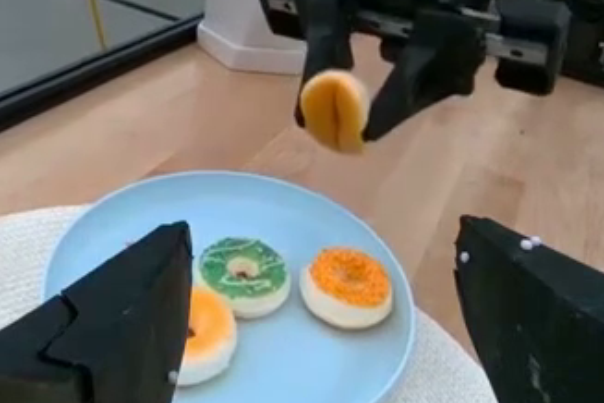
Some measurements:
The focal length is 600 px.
**Question:** What 3D move, in the hand's own frame, puts the fingertips on the yellow-iced donut at (346, 289)?
**Answer:** I'd say 3.2 cm to the right, 12.7 cm down and 16.6 cm forward.

**Question:** How far is the green-iced donut at (241, 270) laterally from where the fingertips are?
**Answer:** It's 2.3 cm to the left.

**Question:** What's the approach-axis offset to the green-iced donut at (241, 270) from the fingertips?
**Answer:** I'd say 17.6 cm.

**Question:** how far in front of the tool tip is the light blue plate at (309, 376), along the approach
**Answer:** The light blue plate: 13.1 cm.

